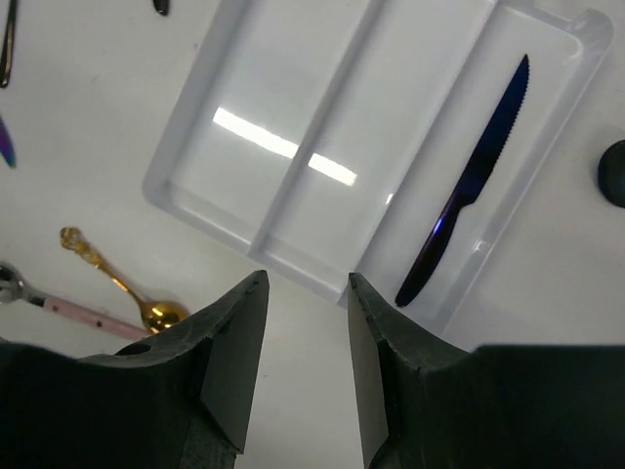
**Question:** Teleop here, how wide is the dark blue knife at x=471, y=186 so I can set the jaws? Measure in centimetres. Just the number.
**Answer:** 1.9

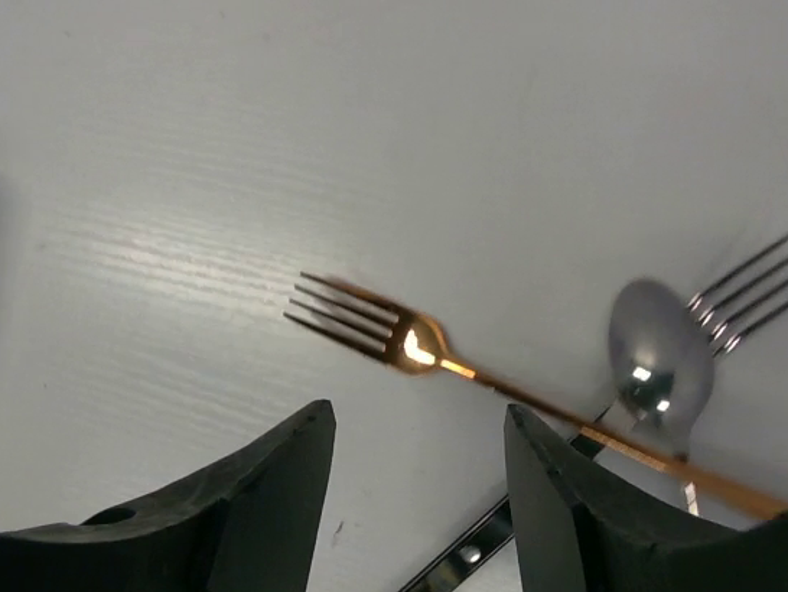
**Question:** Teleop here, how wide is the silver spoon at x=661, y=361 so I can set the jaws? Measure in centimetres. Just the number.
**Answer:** 4.6

